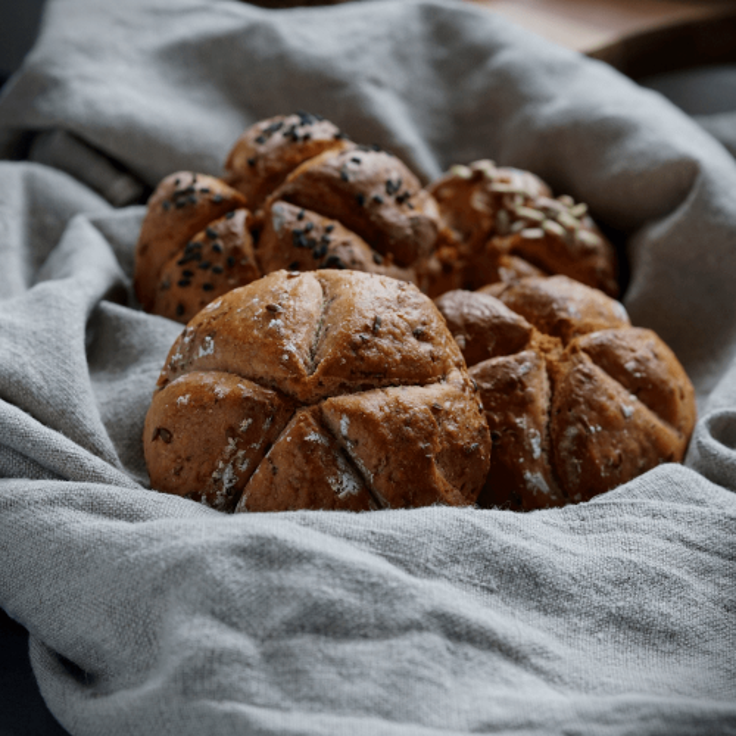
Which is at less depth: the point at (604,320) or the point at (512,561)? -> the point at (512,561)
how far away is the round bread roll seen at (317,401) from the point at (267,483) -> 2.7 cm
How far away from the viewer does the round bread roll seen at (317,401) sit? -> 34.8 cm
Guess how far the point at (267,483) is from the lens. -> 34.3 cm
Looking at this photo, what's the depth of the point at (473,527)? -> 33.1 cm
